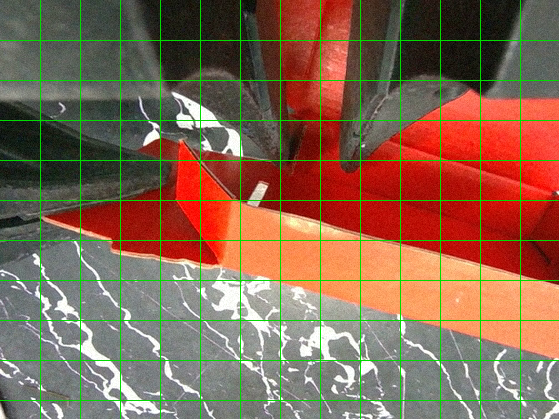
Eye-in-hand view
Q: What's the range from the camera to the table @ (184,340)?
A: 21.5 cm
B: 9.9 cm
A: A: 21.5 cm
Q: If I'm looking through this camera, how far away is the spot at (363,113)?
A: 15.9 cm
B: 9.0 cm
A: B: 9.0 cm
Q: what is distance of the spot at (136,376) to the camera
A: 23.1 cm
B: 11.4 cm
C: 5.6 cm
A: A: 23.1 cm
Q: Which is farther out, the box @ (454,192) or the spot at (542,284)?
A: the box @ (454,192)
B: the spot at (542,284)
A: A: the box @ (454,192)
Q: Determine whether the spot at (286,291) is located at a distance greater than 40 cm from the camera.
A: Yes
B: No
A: B: No
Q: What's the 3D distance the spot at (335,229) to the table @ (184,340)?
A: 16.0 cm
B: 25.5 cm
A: A: 16.0 cm
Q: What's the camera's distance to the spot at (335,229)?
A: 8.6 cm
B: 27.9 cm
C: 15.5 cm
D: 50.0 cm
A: A: 8.6 cm
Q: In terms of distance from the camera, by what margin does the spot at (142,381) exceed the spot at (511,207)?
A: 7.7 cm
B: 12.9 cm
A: A: 7.7 cm
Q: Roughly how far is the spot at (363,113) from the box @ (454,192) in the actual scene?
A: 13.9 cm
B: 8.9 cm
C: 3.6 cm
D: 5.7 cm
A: B: 8.9 cm
